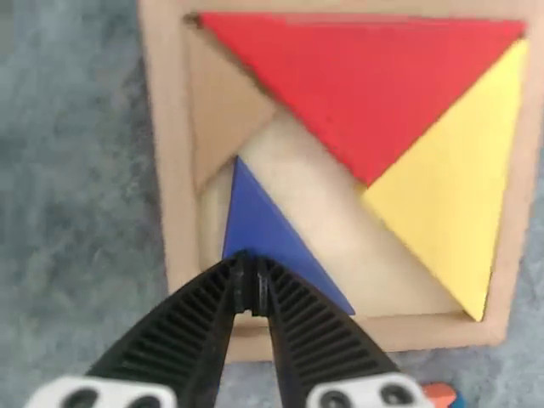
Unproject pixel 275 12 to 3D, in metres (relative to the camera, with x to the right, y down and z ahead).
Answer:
(-0.001, -0.052, 0.105)

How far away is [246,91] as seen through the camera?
0.356ft

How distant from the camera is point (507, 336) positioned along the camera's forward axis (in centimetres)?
15.6

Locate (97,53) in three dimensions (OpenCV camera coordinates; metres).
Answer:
(-0.052, -0.043, 0.109)

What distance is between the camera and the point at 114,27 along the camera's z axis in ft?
0.354

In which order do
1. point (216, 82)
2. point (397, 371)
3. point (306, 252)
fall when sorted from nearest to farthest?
point (397, 371)
point (216, 82)
point (306, 252)

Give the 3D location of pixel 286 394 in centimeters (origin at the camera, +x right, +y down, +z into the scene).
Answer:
(0.1, 4.2, 8.5)

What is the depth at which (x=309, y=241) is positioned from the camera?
13.1 centimetres

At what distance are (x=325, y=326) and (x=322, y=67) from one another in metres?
0.071

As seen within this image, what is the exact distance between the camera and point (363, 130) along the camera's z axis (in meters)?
0.115

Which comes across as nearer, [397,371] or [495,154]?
[397,371]

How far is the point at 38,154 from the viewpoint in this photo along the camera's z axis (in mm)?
113

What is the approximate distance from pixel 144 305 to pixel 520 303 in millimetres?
143

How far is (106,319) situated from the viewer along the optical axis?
13.0 cm

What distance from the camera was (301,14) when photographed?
0.348 feet

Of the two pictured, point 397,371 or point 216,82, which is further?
point 216,82

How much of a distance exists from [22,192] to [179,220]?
0.048m

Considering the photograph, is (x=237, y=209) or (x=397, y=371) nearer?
(x=397, y=371)

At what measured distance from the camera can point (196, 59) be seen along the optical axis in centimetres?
10.6

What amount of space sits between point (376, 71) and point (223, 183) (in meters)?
0.057

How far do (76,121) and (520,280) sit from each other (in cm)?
16.7

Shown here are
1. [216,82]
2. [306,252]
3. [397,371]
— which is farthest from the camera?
[306,252]
